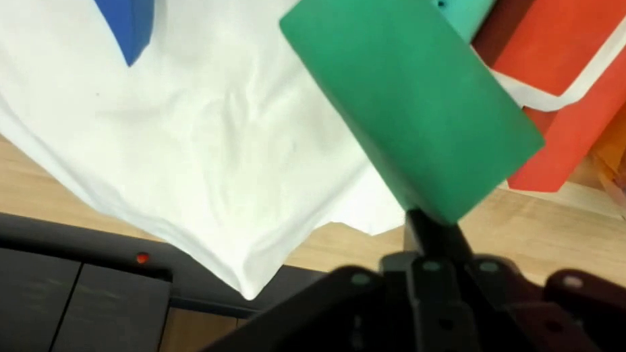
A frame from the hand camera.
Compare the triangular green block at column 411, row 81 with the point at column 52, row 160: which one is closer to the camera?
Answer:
The triangular green block at column 411, row 81, it seems.
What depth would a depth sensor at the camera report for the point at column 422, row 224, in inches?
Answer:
Looks like 6.0 inches.
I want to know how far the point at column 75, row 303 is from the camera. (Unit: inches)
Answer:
It's roughly 81.7 inches from the lens.
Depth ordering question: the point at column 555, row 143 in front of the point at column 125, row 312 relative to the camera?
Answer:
yes
